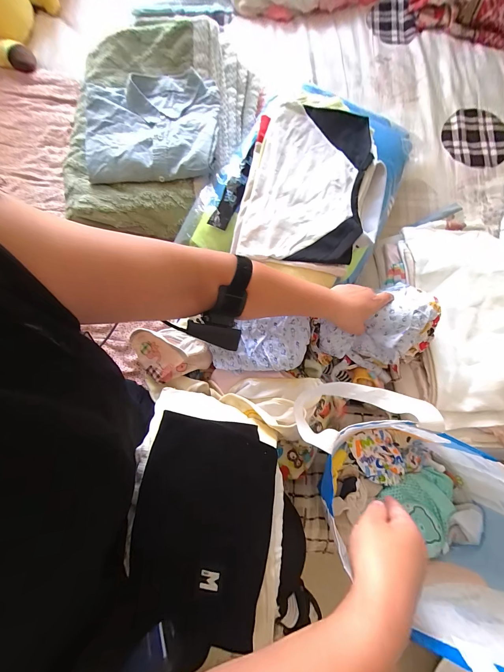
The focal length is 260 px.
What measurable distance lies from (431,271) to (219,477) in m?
0.54

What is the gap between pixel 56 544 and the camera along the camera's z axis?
25.4 cm

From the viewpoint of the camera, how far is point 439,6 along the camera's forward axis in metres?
0.73

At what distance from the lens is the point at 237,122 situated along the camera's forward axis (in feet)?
2.01

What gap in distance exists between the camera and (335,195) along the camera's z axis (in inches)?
18.86

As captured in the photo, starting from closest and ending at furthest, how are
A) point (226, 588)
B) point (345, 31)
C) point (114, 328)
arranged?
point (226, 588)
point (114, 328)
point (345, 31)

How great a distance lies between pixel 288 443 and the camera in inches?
18.80

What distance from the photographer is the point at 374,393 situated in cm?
34.5

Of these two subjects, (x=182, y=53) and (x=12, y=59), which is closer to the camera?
(x=182, y=53)

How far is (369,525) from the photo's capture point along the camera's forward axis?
23.2 cm

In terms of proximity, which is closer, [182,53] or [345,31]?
[182,53]

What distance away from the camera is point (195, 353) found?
46.3cm

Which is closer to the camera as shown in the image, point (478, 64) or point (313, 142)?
point (313, 142)

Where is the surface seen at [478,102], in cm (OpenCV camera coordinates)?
(61.1, -63.1, 69.4)

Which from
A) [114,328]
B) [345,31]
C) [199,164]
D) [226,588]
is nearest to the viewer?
[226,588]

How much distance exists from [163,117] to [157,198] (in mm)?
180

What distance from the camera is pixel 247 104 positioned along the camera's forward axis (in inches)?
25.51

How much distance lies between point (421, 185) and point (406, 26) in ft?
1.86

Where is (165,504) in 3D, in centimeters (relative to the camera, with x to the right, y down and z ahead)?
(-11.2, 21.7, 33.1)

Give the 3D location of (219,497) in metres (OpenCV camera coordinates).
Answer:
(-0.043, 0.216, 0.343)

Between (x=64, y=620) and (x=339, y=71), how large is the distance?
1213 millimetres

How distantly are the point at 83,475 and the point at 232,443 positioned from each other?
0.18m

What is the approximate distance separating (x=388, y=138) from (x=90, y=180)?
2.135 ft
